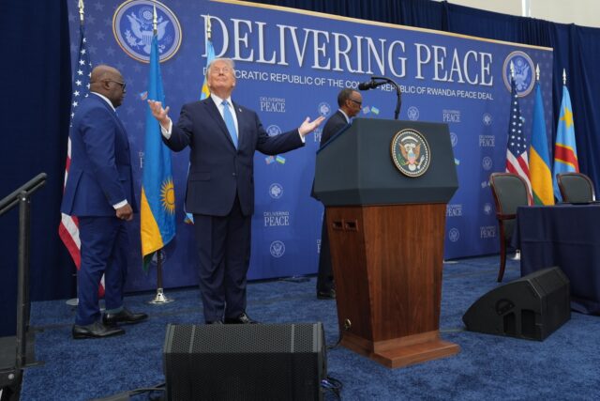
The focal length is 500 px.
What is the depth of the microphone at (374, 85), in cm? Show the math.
Edges: (358, 84), (399, 117)
True span across the line of sight ≈ 31.8 cm
Span in pixels = √((399 - 358)² + (117 - 84)²) = 53 px
Depth = focal length × true span / span in pixels = 500 × 31.8 / 53 = 300.0 cm
